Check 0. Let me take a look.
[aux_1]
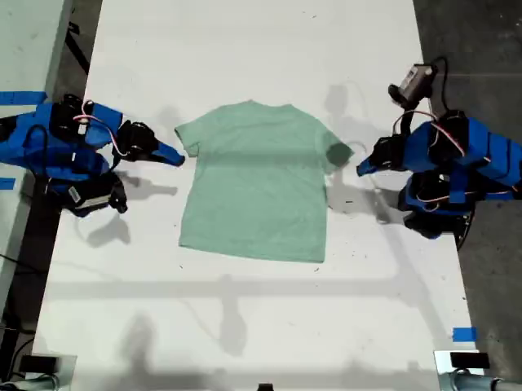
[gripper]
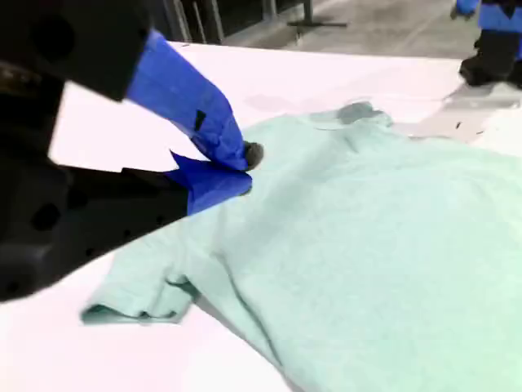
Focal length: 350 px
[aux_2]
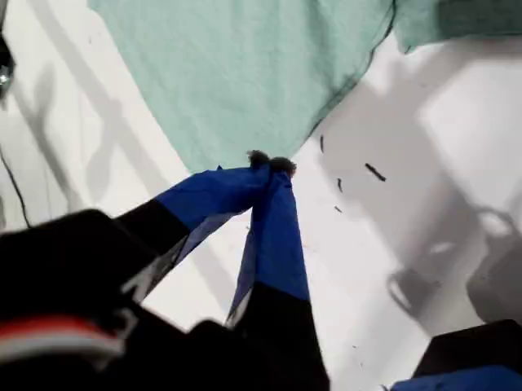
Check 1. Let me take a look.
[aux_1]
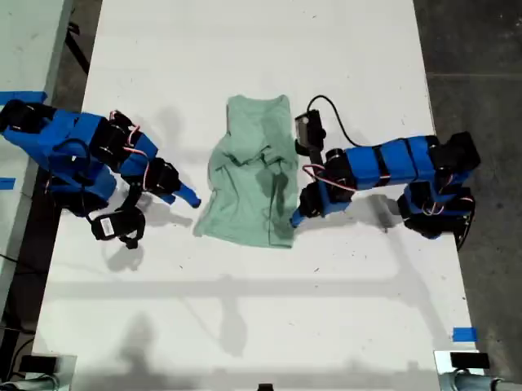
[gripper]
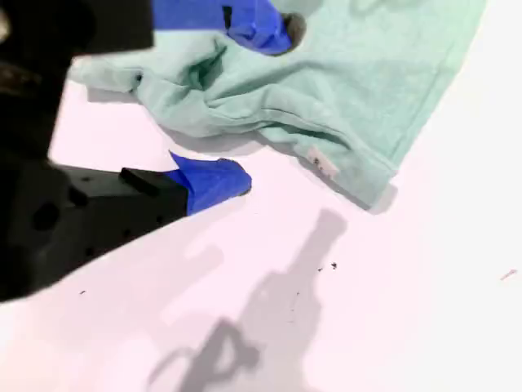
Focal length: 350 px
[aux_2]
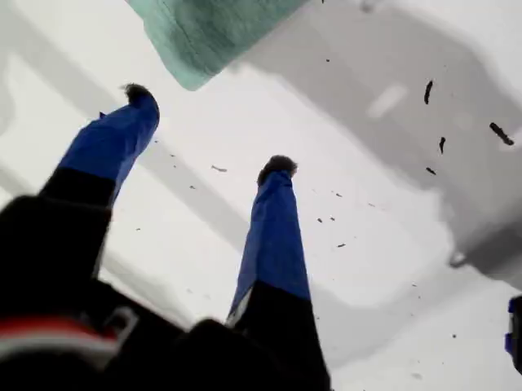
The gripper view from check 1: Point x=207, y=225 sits eight inches from the camera.
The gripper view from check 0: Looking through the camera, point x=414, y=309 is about seven inches away.
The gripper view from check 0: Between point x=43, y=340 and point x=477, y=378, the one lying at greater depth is point x=43, y=340.
